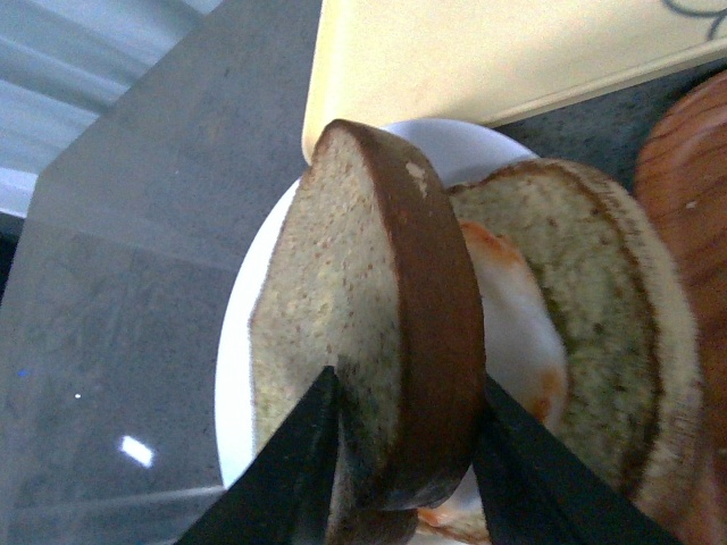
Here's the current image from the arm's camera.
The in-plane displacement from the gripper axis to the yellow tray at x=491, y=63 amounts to 2.0 in to the right and 2.0 in up.
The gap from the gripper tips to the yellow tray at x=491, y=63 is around 6.6 in.
